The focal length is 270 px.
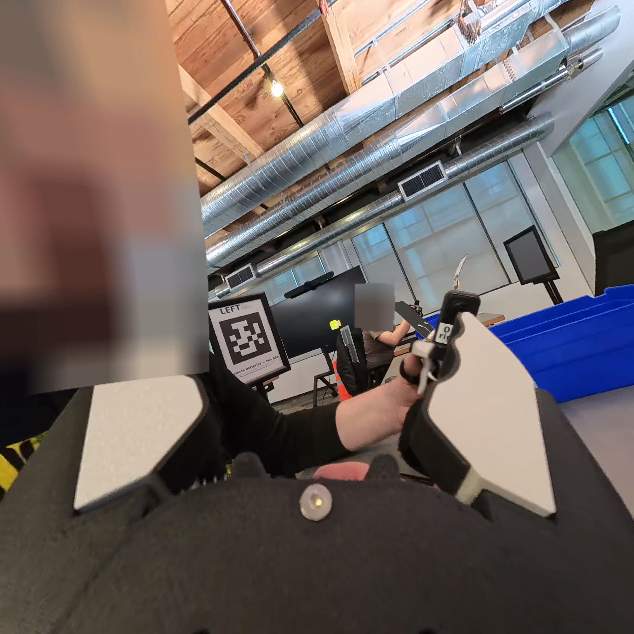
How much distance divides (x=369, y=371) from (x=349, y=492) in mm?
2556

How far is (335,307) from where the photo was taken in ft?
13.741

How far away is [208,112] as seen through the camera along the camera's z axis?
2321mm

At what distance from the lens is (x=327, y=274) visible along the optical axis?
408.4cm

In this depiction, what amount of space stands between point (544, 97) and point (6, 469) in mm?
5928

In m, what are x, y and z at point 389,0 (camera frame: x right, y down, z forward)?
(0.623, -2.703, 2.274)

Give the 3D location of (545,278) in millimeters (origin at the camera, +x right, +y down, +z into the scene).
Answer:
(1355, -227, 1581)

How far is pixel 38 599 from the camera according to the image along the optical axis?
0.135 feet

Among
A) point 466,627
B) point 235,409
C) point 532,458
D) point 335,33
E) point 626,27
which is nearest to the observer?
point 466,627

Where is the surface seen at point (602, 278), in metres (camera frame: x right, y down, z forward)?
(1.294, -0.173, 1.206)

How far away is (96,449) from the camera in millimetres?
61

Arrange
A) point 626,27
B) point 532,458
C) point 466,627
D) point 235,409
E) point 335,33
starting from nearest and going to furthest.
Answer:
point 466,627, point 532,458, point 235,409, point 335,33, point 626,27

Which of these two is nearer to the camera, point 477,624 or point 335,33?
point 477,624

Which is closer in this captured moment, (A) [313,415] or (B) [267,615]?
(B) [267,615]

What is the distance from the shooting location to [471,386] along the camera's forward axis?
3.11 inches

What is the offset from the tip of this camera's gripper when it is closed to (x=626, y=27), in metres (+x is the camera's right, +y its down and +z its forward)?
(2.911, -2.719, 2.360)

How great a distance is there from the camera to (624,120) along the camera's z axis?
3905 millimetres

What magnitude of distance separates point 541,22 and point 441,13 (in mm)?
1232

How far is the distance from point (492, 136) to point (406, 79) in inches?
116.08

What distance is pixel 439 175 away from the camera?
417.3 centimetres

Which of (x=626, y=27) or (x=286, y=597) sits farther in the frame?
(x=626, y=27)

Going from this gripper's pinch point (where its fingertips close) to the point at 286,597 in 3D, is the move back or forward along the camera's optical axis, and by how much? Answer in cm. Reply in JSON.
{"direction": "back", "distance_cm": 10.5}

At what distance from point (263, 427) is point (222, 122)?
298.3cm

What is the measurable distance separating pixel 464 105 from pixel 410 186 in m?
1.428

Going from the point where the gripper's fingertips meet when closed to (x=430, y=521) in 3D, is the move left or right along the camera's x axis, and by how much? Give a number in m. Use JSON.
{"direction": "right", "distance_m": 0.020}

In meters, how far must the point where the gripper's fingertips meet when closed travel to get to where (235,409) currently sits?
0.373

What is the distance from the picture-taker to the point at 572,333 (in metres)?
0.359
